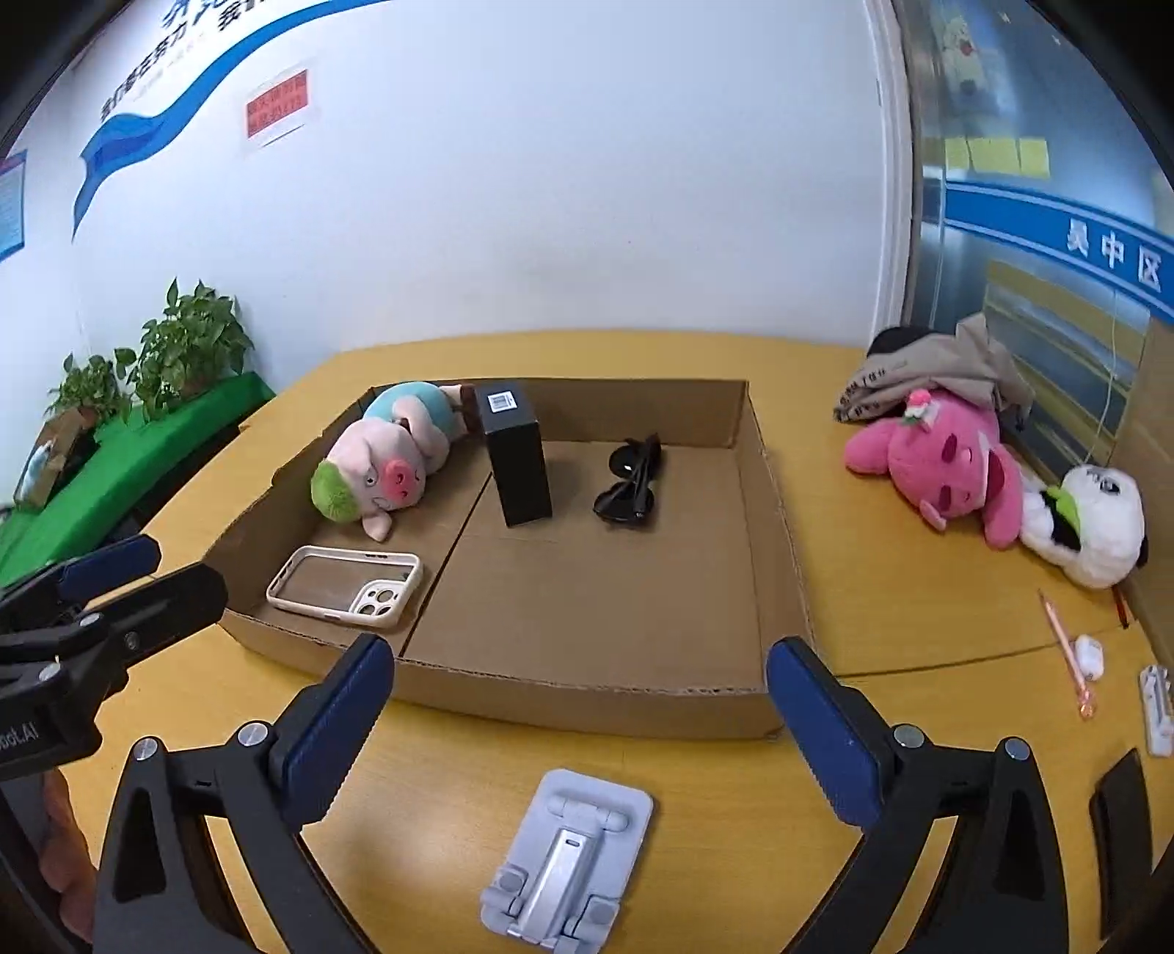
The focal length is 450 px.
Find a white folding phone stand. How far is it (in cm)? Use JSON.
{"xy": [569, 867], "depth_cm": 16.9}
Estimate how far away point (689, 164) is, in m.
0.654
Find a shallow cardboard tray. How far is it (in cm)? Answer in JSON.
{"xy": [778, 528], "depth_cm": 27.4}
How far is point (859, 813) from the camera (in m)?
0.055
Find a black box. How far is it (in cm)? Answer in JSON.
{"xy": [518, 462], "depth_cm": 36.4}
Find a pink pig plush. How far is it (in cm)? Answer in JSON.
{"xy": [389, 459], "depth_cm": 37.4}
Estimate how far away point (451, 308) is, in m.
0.905
